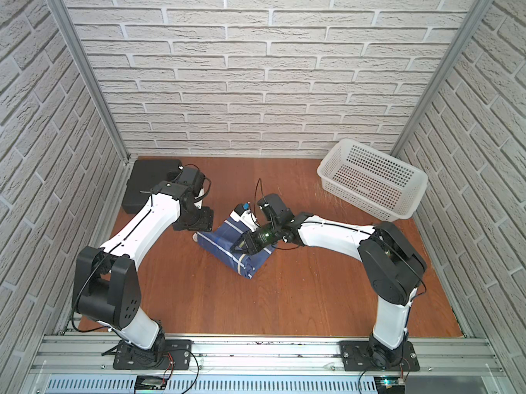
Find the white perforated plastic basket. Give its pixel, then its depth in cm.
(385, 187), 112.0 cm
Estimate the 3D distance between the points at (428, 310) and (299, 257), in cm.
40.1
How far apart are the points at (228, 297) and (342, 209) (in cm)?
52.7
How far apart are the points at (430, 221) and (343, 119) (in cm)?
49.6
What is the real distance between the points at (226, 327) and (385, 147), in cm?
98.2
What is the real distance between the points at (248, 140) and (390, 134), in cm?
59.3
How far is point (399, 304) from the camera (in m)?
0.506
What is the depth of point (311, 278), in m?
0.898
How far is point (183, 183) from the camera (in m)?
0.699
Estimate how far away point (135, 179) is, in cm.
107.5
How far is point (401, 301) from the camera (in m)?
0.493
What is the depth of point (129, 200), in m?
1.014
